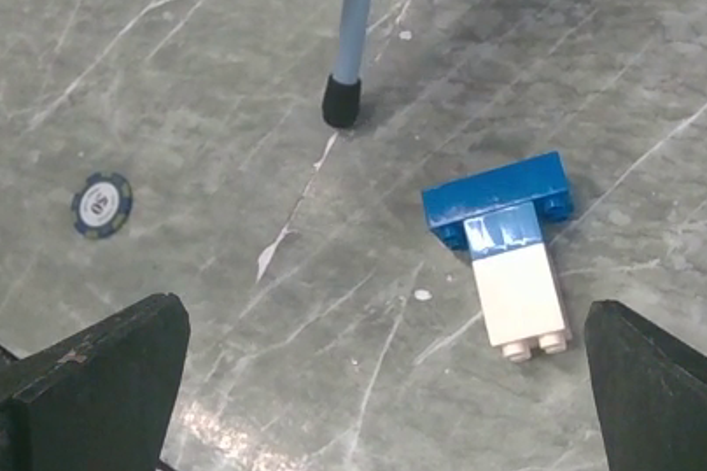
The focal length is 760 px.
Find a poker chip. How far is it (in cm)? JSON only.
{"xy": [104, 198], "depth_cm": 43.7}
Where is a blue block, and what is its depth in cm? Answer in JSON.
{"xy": [527, 184], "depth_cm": 33.2}
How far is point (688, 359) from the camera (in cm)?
10.7
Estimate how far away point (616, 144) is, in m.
0.36
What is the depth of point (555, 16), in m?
0.39
